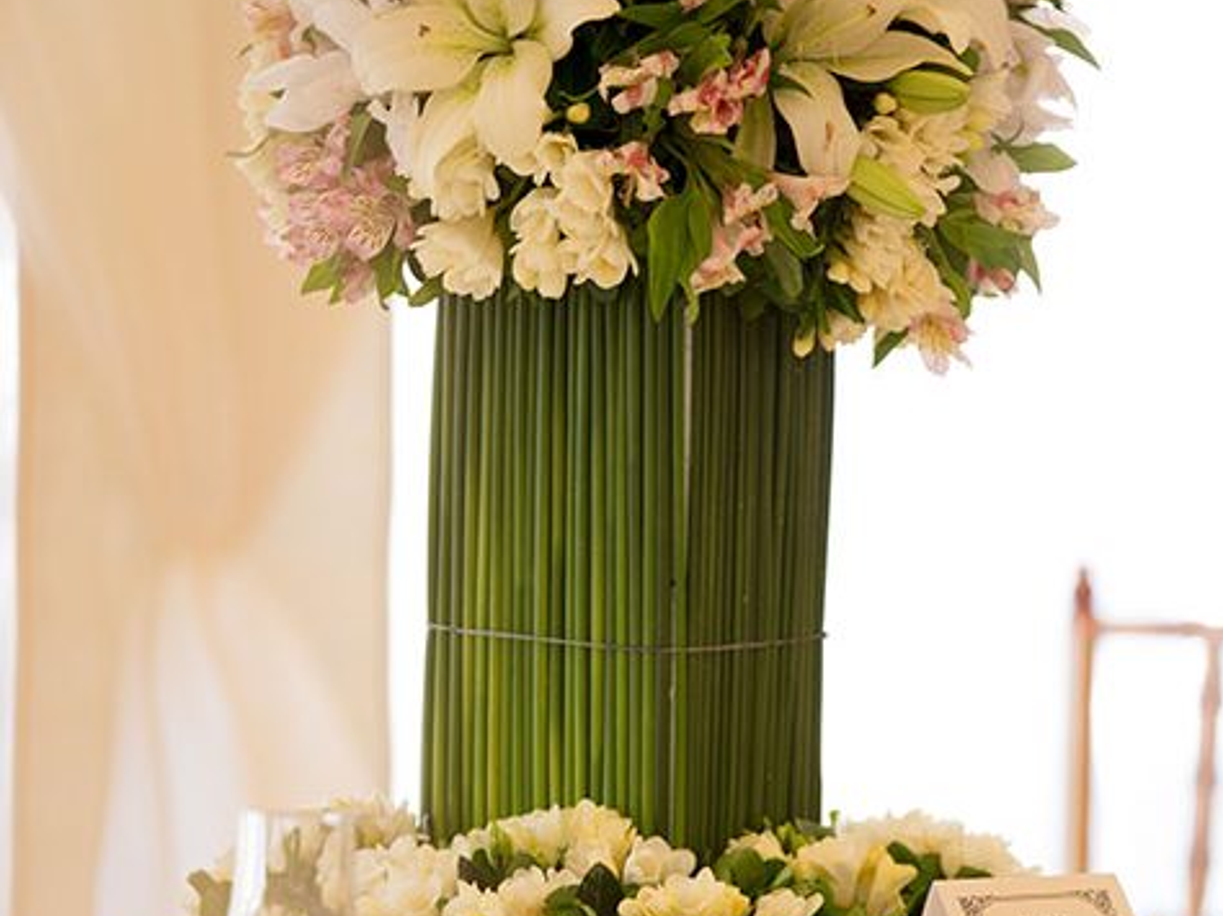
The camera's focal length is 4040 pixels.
Estimate the green stem bundle's real width, not how big it looks in the image. In m, please. Tell me briefly.
Answer: It's about 0.20 m across.
Quick one: depth of the green stem bundle? In m, please. Tell me briefly.
Answer: The camera is 2.01 m from the green stem bundle.
